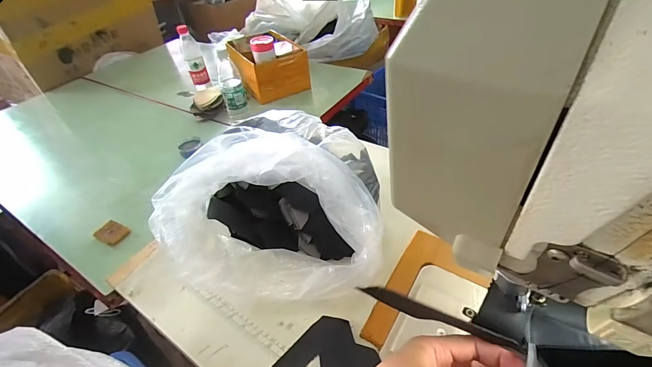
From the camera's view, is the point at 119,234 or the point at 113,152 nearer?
the point at 119,234

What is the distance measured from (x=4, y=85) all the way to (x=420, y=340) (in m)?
2.165

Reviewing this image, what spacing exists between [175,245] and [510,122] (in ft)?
1.464

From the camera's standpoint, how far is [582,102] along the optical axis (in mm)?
95

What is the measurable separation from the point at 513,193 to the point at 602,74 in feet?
0.187

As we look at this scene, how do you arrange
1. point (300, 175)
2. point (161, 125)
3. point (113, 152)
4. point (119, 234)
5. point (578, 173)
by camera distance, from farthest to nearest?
point (161, 125)
point (113, 152)
point (119, 234)
point (300, 175)
point (578, 173)

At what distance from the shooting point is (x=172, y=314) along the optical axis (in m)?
0.490

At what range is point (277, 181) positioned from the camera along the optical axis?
456mm

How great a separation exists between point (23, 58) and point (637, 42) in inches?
69.62

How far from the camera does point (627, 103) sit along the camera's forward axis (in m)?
0.089

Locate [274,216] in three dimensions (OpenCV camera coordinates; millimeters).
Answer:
(-81, 52, 508)

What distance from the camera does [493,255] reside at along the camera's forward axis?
16.5 centimetres

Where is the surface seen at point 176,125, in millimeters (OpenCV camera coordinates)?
(-654, -255, 1412)

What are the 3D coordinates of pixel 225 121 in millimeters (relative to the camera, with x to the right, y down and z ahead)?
(-329, -201, 1059)

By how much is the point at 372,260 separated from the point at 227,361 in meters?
0.230

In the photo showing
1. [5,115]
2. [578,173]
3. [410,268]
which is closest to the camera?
[578,173]

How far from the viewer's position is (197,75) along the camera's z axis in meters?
1.143

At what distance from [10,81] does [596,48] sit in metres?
2.128

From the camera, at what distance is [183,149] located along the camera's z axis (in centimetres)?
88.8

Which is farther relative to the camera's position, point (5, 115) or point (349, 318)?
point (5, 115)

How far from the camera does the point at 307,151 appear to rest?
422 mm

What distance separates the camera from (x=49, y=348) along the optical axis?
15.20 inches

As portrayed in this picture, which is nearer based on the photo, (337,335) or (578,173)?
(578,173)
